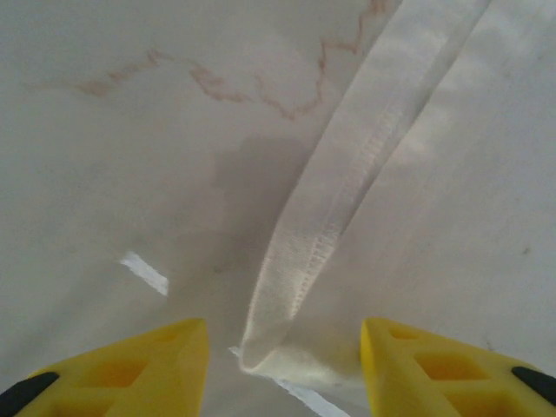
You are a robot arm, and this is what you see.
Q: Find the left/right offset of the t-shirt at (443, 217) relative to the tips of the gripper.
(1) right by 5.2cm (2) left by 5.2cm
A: (1)
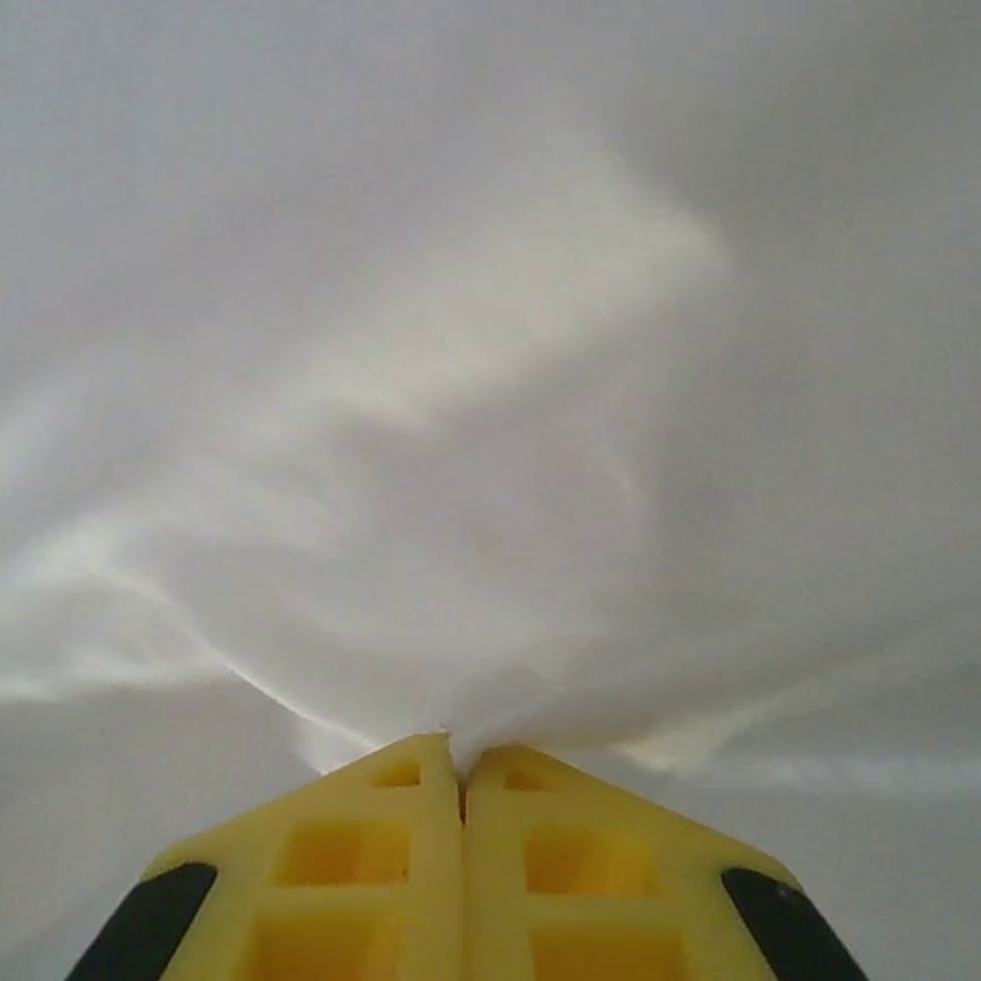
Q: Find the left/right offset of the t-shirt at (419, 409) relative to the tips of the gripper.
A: Left by 0.9cm.
